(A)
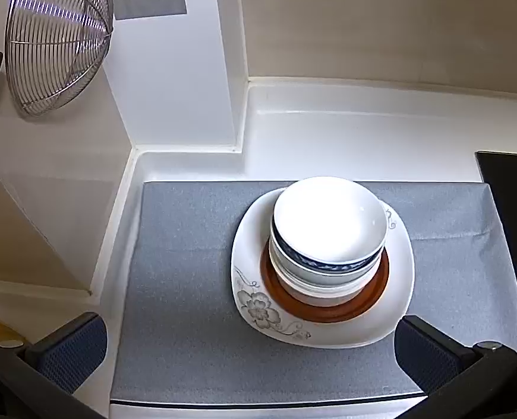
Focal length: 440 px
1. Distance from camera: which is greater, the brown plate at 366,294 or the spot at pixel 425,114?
spot at pixel 425,114
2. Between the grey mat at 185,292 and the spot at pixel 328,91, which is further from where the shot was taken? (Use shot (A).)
spot at pixel 328,91
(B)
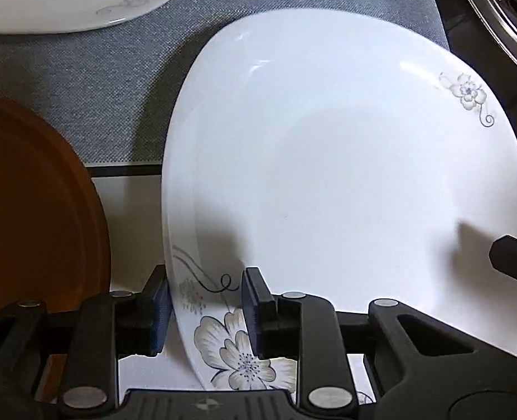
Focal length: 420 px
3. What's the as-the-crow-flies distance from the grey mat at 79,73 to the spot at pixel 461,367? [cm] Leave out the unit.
19.6
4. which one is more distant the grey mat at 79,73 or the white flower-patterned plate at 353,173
white flower-patterned plate
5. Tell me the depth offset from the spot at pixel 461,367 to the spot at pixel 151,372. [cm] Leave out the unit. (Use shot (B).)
10.2
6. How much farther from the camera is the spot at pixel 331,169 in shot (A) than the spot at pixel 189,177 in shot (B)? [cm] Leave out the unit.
45.9
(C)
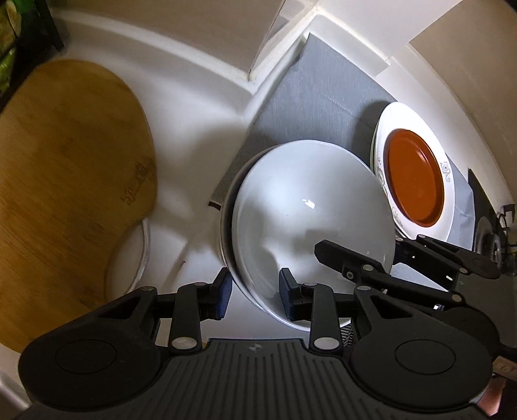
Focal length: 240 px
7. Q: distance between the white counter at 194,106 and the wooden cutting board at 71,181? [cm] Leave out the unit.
14.7
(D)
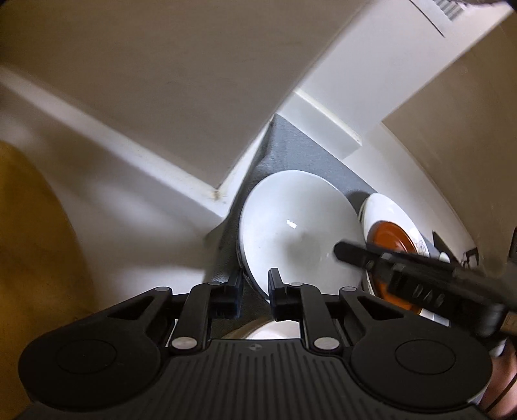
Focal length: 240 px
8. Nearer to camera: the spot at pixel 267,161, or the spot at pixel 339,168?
spot at pixel 267,161
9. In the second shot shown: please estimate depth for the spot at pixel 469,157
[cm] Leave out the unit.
23.4
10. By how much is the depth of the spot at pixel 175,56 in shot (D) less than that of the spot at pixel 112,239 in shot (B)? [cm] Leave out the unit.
9.7
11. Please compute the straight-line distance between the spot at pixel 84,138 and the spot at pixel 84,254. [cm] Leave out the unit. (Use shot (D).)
8.1
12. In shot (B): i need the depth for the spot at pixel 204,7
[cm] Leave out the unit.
21.0
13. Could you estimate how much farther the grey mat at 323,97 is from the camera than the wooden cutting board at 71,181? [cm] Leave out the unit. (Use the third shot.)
10.5
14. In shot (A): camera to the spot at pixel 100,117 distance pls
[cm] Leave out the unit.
48.7
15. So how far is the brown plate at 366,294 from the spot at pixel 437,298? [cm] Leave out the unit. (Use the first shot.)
10.2
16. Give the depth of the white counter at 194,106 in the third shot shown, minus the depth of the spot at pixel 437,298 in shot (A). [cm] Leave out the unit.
-27.1
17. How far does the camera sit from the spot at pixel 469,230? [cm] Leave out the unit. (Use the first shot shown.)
55.4
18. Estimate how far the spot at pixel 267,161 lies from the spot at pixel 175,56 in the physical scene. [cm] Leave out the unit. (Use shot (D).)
17.8
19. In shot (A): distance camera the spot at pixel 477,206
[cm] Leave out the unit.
57.2
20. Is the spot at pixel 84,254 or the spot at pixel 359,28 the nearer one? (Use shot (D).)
spot at pixel 84,254
